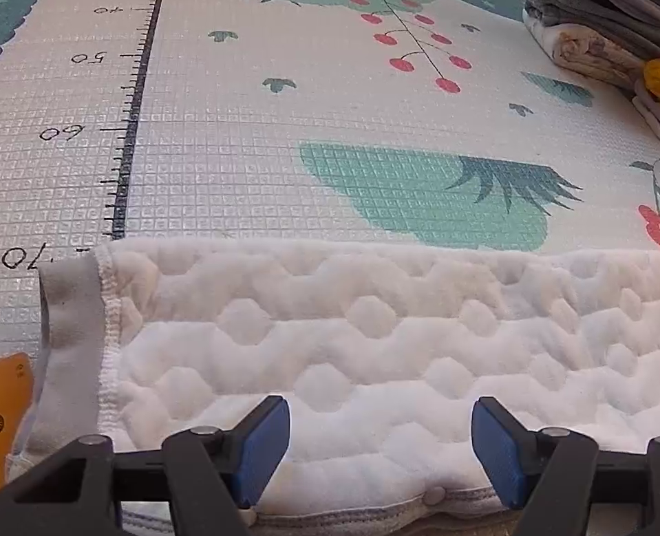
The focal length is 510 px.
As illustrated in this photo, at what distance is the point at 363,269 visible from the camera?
0.741 ft

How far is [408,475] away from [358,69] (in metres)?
0.346

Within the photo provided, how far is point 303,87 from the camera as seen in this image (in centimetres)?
37.6

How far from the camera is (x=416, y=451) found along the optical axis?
0.180 metres

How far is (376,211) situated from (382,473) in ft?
0.552

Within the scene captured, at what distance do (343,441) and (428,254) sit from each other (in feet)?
0.338

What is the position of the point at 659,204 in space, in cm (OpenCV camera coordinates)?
(30.2, -6.2, 40.3)

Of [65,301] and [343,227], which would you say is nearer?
[65,301]

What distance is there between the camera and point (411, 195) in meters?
0.318

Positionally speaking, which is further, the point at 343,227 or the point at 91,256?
the point at 343,227

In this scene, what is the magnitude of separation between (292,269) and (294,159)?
0.394 feet

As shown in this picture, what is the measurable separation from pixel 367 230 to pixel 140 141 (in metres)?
0.151

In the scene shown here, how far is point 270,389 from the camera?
0.617ft

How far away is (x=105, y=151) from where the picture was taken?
11.24 inches

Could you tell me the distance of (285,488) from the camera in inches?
6.36

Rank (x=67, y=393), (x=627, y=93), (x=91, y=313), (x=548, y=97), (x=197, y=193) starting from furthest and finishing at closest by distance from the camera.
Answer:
(x=627, y=93) → (x=548, y=97) → (x=197, y=193) → (x=91, y=313) → (x=67, y=393)

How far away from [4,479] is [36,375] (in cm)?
4.4

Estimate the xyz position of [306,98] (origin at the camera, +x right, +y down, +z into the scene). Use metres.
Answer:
(-0.019, -0.125, 0.367)

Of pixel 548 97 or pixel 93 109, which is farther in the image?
pixel 548 97

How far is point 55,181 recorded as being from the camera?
0.860 feet

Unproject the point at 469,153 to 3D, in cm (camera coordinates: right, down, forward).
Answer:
(10.3, -8.6, 36.9)

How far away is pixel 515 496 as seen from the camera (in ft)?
0.311

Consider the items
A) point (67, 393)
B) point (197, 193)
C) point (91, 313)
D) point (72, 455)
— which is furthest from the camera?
point (197, 193)
